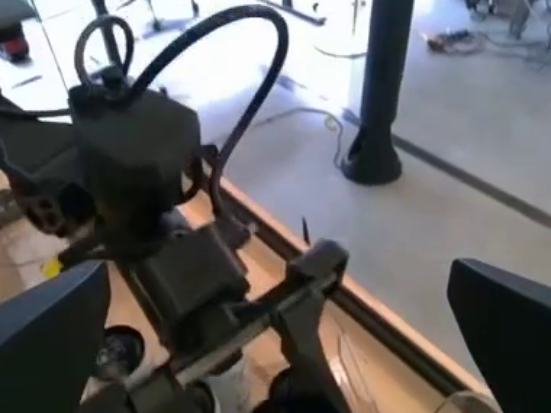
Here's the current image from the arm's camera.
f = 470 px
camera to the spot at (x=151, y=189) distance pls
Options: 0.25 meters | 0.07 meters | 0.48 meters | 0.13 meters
0.25 meters
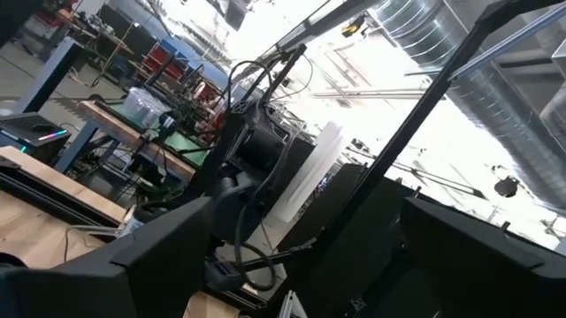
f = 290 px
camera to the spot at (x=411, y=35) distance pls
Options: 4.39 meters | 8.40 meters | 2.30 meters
2.30 meters
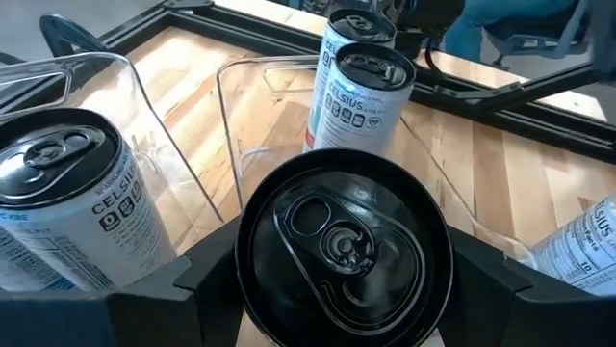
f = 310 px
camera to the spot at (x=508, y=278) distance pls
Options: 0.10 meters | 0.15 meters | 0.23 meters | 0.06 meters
0.06 meters
